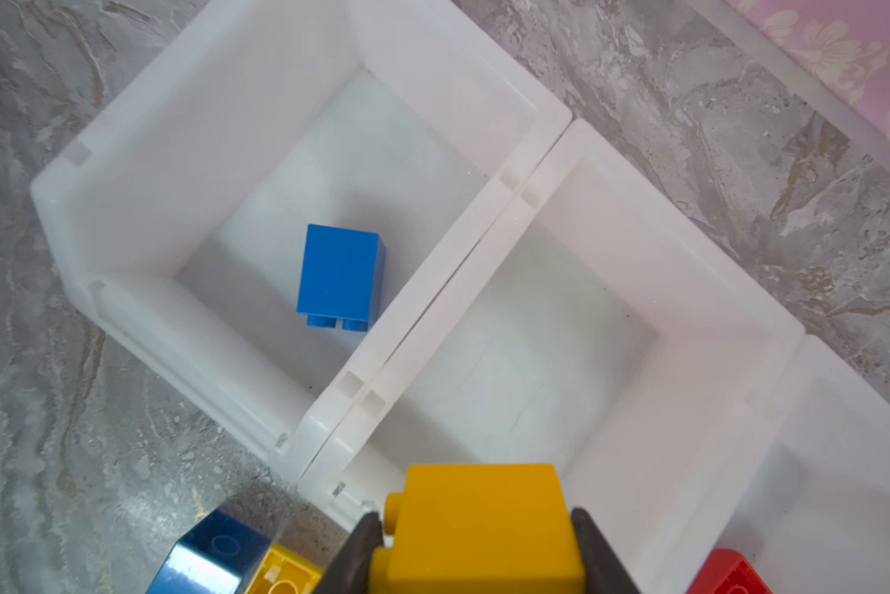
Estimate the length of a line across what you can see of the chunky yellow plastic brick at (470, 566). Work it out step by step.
Actual size: about 4.2 cm
Edges: (371, 566), (583, 566)
Apparent size = 583 - 371 = 212 px
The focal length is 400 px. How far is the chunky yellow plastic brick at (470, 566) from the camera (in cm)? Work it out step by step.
Depth = focal length * actual size / apparent size = 400 * 4.2 / 212 = 7.9 cm
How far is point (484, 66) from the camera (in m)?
0.148
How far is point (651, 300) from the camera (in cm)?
20.3
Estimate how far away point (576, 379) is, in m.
0.222
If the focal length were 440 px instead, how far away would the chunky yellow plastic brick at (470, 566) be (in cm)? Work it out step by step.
Depth = focal length * actual size / apparent size = 440 * 4.2 / 212 = 8.7 cm
